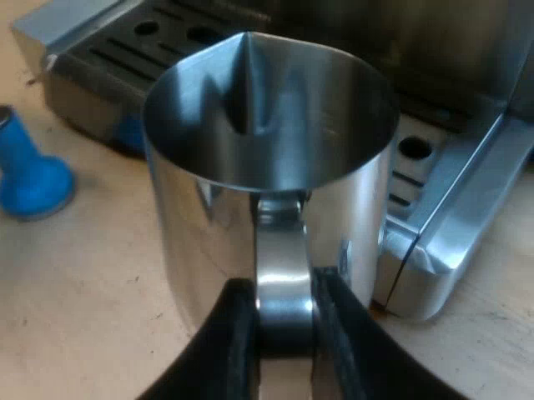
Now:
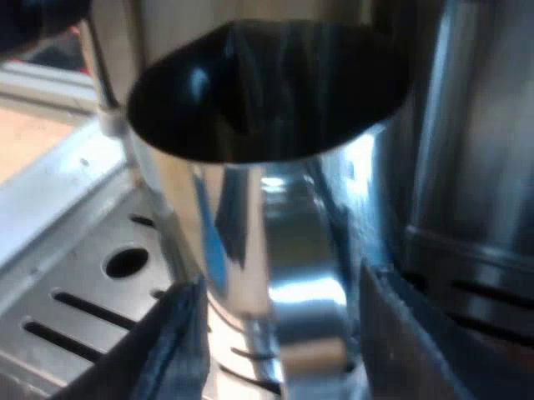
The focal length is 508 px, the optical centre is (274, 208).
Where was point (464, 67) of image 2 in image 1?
out of view
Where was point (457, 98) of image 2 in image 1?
out of view
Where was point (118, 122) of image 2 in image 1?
out of view
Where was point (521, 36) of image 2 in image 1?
out of view
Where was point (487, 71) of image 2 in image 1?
out of view
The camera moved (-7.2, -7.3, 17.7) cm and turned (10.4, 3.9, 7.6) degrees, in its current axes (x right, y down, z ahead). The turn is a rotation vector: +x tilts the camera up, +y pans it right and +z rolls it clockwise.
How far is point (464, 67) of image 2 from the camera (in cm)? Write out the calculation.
Same point in image 1: out of view, so can't triangulate
Estimated depth: about 16.9 cm
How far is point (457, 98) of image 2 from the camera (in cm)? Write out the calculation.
Same point in image 1: out of view, so can't triangulate
Estimated depth: about 17.5 cm
